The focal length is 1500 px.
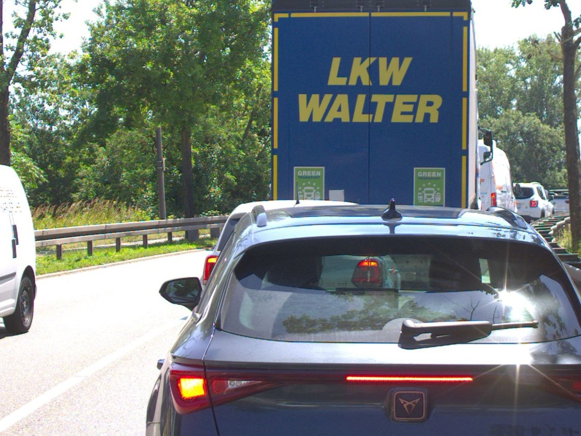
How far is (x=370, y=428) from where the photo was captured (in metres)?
4.50

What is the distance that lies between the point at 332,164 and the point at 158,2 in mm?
19866

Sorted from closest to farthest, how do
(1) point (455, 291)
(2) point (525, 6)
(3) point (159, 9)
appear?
(1) point (455, 291) < (2) point (525, 6) < (3) point (159, 9)

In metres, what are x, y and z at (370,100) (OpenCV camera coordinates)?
(1.03, -1.50, 19.36)

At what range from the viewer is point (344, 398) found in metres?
4.47

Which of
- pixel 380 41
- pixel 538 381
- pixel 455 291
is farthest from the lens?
pixel 380 41

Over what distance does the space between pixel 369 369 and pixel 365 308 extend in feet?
1.16

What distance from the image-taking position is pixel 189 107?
1592 inches

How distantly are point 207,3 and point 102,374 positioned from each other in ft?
97.0

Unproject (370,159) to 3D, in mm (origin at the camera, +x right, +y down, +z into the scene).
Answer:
(1033, -746, 19386)

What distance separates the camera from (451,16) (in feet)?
62.8

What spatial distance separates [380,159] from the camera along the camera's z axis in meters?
19.4

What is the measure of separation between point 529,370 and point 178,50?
34631 millimetres

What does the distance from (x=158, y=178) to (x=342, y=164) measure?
34.5 m

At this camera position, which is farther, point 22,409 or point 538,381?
point 22,409

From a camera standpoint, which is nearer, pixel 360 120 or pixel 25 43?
pixel 360 120

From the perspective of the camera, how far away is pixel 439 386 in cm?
449

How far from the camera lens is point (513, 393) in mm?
4464

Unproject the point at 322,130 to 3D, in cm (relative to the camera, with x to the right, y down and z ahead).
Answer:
(41, -113, 1945)

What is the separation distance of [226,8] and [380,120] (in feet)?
71.5

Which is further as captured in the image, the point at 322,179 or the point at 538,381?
the point at 322,179

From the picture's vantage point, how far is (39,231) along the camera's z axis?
52.2 feet

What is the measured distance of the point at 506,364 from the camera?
4549 millimetres
